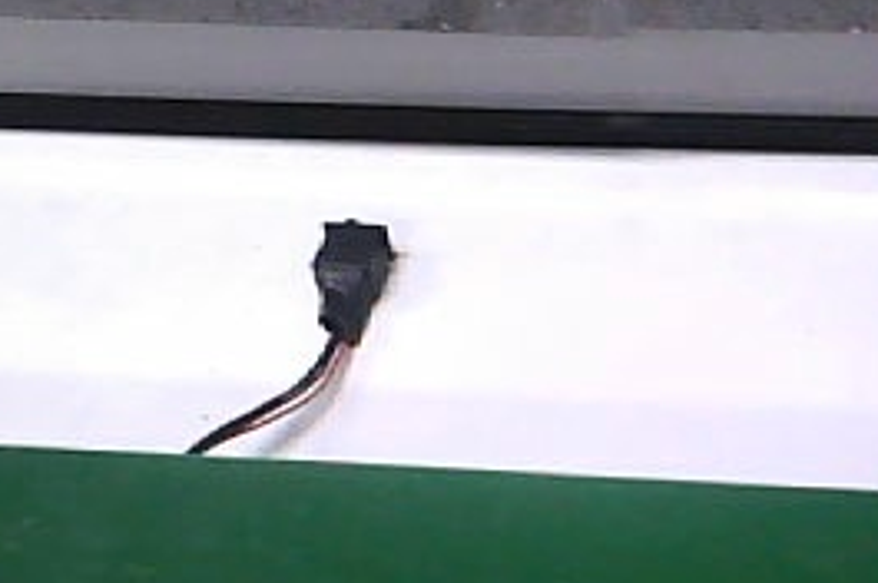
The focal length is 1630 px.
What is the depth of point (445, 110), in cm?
55.7
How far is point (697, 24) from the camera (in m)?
0.481
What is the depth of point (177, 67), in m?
0.550
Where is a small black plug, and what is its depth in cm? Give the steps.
Pixel: (352, 260)
Endpoints: (329, 329), (366, 227)
Size in pixels = sqrt((366 - 329)^2 + (329 - 227)^2) = 109 px
Real size: about 3.6 cm
Distance from the camera = focal length * real size / size in pixels = 1630 * 3.6 / 109 = 53.8 cm
